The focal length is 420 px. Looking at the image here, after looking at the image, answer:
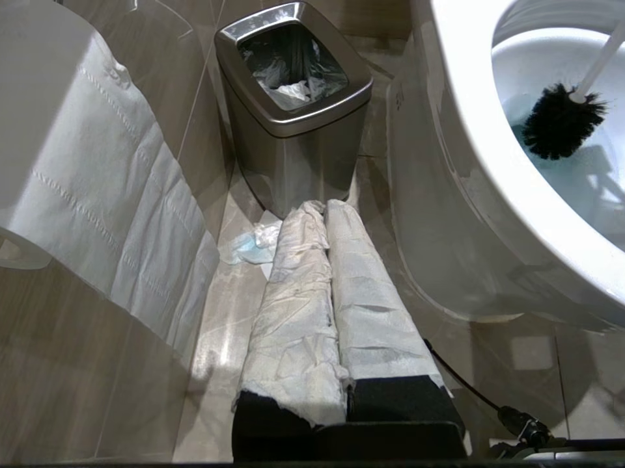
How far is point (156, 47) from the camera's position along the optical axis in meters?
0.46

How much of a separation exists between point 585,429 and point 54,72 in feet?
2.67

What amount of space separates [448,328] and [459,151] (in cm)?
40.5

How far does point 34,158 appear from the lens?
0.15m

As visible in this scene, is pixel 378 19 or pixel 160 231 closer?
pixel 160 231

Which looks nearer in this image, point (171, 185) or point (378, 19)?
point (171, 185)

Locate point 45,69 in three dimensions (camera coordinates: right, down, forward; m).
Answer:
(-0.110, -0.068, 0.166)

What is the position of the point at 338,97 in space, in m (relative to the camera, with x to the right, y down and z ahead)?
(0.034, -0.184, 0.575)

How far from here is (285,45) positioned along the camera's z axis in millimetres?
684

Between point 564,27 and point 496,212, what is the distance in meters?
0.33

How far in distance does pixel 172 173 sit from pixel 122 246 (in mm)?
67

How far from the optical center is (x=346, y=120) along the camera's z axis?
60.1cm

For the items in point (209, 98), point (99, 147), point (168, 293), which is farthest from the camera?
point (209, 98)

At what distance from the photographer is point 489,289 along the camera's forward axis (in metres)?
0.52

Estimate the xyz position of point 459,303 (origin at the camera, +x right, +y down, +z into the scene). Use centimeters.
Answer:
(22.8, 10.9, 67.8)

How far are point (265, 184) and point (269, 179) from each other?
27mm

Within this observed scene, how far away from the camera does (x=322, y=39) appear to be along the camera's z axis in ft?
2.12

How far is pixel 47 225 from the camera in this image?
0.16m

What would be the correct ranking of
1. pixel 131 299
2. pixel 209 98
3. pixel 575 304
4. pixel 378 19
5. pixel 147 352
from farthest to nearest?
pixel 378 19
pixel 209 98
pixel 147 352
pixel 575 304
pixel 131 299

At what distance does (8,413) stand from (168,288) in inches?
5.55

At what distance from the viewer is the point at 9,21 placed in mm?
167

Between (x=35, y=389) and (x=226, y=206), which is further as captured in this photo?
(x=226, y=206)

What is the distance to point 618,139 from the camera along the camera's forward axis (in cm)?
57.8
